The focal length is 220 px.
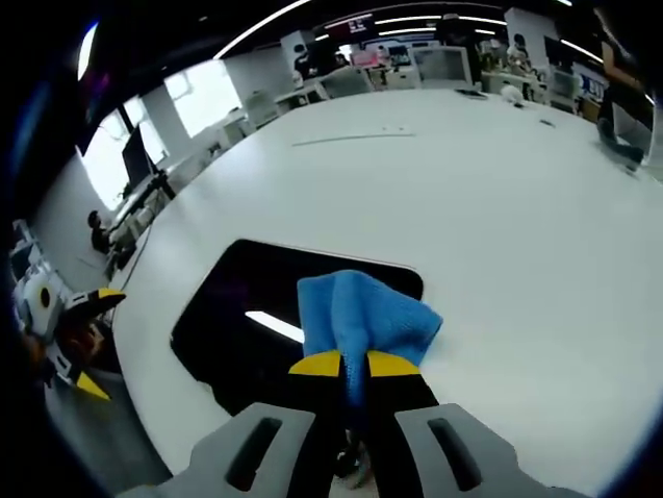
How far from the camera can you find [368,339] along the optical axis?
0.349 feet

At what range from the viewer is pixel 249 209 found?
1.048 feet

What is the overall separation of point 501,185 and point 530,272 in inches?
4.86

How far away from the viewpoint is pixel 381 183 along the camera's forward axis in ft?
0.836

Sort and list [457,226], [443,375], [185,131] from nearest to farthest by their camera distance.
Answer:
1. [443,375]
2. [457,226]
3. [185,131]

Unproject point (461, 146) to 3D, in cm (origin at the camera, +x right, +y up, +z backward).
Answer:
(19.9, 16.2, -27.2)

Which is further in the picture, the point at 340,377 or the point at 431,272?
the point at 431,272

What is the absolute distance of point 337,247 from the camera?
205 mm

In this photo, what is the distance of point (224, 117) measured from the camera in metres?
4.087

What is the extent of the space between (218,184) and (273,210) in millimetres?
307

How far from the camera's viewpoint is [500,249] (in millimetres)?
145

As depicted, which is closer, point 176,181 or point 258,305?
point 258,305

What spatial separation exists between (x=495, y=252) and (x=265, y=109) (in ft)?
12.628

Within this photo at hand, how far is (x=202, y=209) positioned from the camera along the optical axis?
0.408 metres

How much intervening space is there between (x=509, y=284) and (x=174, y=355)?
0.316 meters

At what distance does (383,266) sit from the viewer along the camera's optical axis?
166 mm

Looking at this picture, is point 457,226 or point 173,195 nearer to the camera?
point 457,226

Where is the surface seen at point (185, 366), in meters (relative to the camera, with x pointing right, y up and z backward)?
(-0.144, -0.111, -0.156)

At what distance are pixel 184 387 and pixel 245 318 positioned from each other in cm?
10.4

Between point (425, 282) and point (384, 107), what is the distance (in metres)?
0.589

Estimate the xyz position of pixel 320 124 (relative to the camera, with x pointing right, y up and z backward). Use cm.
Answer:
(-3.7, 35.9, -56.2)

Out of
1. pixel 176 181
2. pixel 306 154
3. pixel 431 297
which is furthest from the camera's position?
pixel 176 181

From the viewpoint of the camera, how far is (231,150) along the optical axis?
2.539 feet
